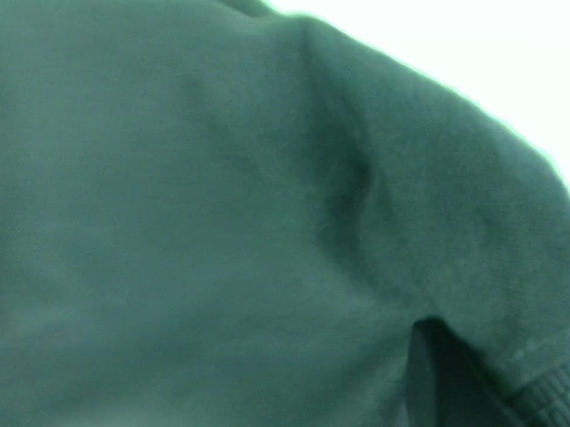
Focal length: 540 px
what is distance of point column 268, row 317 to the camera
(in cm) About 17.2cm.
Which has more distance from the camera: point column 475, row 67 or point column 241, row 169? Point column 475, row 67 is the farther one.
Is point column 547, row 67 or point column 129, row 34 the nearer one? I'd say point column 129, row 34.
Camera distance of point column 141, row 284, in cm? Somewhere near 18.6cm.
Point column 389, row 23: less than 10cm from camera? No.
